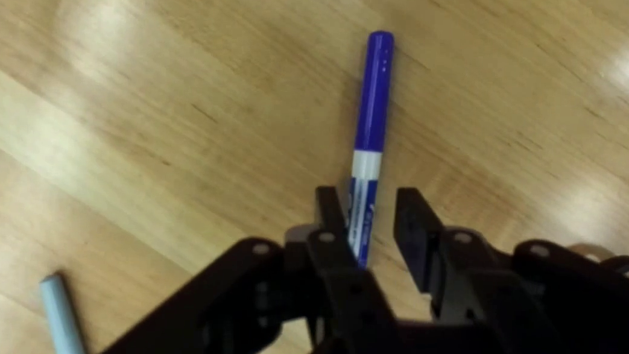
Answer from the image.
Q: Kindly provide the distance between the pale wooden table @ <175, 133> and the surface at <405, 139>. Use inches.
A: I'd say 3.7 in.
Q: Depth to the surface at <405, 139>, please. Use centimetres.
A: The surface at <405, 139> sits about 18.5 cm away.
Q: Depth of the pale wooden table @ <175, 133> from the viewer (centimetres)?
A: Estimated at 17.7 cm.
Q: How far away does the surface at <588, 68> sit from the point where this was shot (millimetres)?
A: Roughly 190 mm.
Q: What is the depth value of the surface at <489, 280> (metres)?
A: 0.102 m, roughly.
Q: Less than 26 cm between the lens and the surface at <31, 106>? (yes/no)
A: yes
